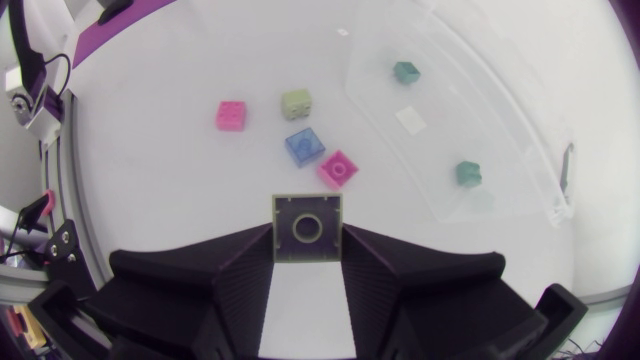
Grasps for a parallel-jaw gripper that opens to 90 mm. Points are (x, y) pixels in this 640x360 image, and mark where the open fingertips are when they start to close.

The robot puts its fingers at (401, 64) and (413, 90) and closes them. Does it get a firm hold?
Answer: Yes

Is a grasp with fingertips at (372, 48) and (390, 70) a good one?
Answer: No

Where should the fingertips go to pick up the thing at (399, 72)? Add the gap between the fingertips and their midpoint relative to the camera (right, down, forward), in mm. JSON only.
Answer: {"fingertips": [[389, 62], [418, 92]], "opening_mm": 72, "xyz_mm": [151, -149, 326]}

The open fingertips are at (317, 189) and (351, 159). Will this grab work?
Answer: Yes

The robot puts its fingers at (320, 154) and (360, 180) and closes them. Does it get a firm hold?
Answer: No

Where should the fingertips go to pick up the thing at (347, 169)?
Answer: [[335, 207], [336, 143]]

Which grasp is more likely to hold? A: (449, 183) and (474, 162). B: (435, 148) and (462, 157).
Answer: A

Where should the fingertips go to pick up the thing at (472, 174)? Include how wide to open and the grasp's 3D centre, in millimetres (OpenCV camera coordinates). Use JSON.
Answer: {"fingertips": [[460, 157], [464, 194]], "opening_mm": 58, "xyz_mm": [217, 10, 274]}

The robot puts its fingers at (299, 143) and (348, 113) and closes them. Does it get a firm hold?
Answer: No

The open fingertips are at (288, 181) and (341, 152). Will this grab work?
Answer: No

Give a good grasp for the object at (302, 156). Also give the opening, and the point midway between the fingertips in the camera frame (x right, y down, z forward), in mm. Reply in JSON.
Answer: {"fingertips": [[282, 162], [323, 140]], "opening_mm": 55, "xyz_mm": [-8, -20, 257]}

